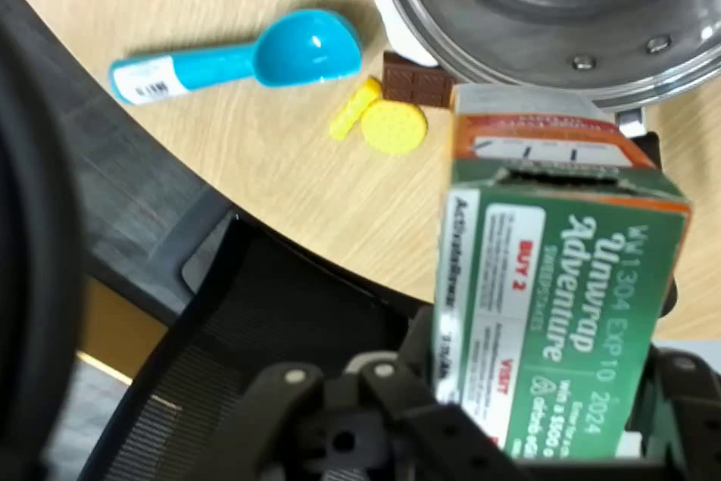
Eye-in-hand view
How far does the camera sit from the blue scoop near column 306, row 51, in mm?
The camera is 348 mm from the blue scoop near column 306, row 51.
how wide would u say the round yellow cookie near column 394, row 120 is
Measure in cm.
Around 4.7 cm, I'd say.
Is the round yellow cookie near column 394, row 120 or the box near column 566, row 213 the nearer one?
The nearer one is the box.
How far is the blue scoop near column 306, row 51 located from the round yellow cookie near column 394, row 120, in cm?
About 7.8 cm.
